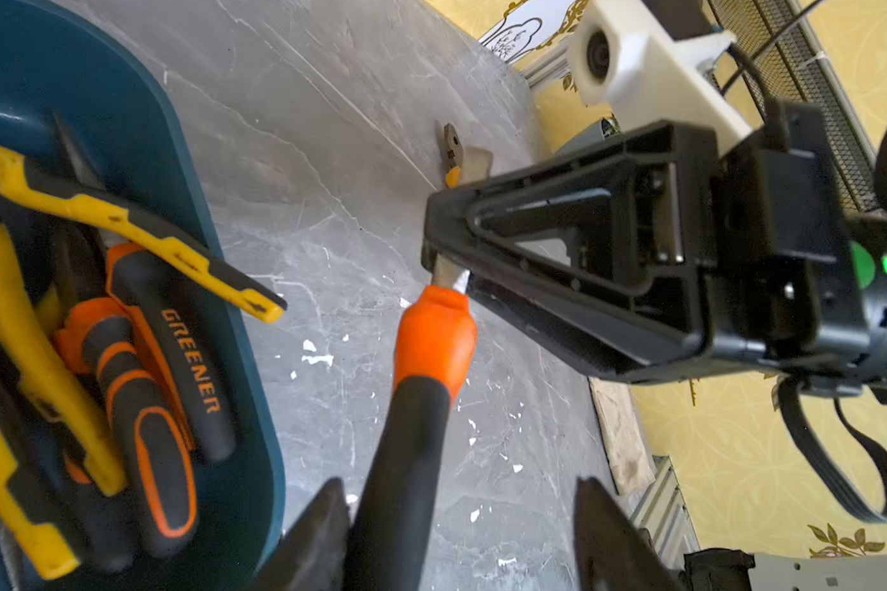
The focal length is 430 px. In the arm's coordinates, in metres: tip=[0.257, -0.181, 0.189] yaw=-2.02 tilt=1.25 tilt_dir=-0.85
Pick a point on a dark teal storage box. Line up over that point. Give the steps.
Dark teal storage box: at (0, 52)
Where the gripper would land: (152, 532)
Error right in the image ≈ -0.126 m
Error up in the image ≈ 0.156 m
Image right, in the arm's axes = (cos(yaw), sin(yaw)) = (cos(-2.02), sin(-2.02)) = (-0.434, -0.901)
Image up, in the arm's axes = (-sin(yaw), cos(yaw)) = (0.901, -0.434)
Move = error right × image right + error up × image up = -0.126 × (-0.434, -0.901) + 0.156 × (0.901, -0.434) = (0.195, 0.046) m
Target = tip + move = (0.257, -0.181) + (0.195, 0.046) = (0.452, -0.135) m
Distance to move = √(0.195² + 0.046²) = 0.200 m
Already lined up (within 0.02 m)? 0.200 ≥ 0.02, so no
